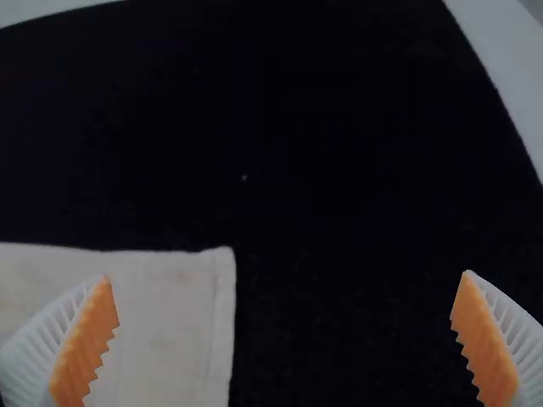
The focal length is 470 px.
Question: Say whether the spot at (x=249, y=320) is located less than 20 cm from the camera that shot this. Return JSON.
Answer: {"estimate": false}

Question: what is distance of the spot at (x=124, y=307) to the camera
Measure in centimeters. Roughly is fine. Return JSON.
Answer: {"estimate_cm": 28}

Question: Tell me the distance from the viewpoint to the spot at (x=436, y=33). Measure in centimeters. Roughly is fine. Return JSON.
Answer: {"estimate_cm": 47}

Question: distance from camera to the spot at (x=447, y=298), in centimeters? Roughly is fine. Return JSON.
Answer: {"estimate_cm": 27}

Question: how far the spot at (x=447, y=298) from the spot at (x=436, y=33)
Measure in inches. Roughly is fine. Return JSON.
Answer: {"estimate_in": 13}

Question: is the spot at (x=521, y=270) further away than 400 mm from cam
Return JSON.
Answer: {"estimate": false}

